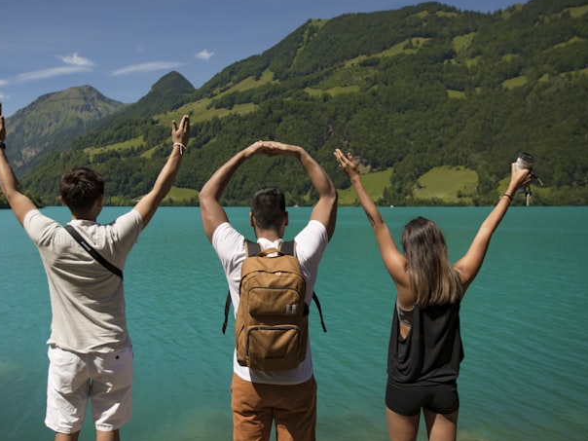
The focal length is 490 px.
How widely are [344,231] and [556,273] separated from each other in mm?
37433

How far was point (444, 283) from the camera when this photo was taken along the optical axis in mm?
3747

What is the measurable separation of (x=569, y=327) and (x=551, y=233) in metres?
50.7

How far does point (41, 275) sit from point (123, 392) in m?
29.4

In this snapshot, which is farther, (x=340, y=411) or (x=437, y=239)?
(x=340, y=411)

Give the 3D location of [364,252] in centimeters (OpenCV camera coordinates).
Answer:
(613, 289, 4441)

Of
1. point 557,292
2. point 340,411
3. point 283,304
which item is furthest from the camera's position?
point 557,292

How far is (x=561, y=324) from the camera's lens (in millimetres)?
20007

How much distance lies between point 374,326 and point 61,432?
16394 mm

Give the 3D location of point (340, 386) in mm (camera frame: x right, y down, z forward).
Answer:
(1142, 4303, 12795)

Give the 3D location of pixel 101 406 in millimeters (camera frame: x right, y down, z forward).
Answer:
(-1581, 1525, 3858)

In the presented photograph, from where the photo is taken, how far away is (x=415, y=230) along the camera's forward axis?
3.81 metres

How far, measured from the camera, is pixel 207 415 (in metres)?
11.0

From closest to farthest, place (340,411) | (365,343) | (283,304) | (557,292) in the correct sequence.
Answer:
(283,304)
(340,411)
(365,343)
(557,292)

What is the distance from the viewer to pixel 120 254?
373 centimetres

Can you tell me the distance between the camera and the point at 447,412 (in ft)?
12.7

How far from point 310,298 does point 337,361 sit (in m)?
12.1

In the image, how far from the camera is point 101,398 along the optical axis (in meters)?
3.87

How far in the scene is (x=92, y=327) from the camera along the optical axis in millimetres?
3684

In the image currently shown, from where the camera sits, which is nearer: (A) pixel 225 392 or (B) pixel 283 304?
(B) pixel 283 304

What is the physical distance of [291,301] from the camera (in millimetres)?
3309

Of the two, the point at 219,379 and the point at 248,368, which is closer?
the point at 248,368

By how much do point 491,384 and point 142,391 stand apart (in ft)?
29.8
